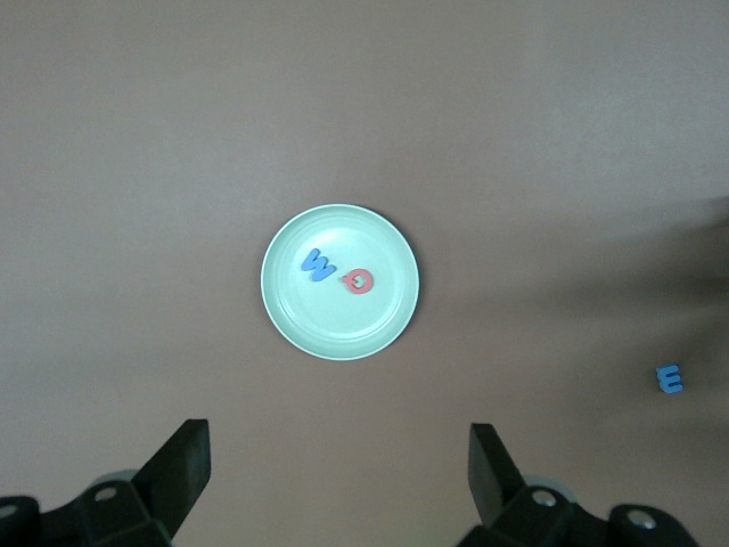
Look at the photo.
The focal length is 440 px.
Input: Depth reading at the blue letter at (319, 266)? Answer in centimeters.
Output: 57.2 cm.
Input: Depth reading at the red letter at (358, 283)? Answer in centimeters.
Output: 57.4 cm.
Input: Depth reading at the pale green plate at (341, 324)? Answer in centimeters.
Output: 58.5 cm.
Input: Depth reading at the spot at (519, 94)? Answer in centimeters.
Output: 53.3 cm.
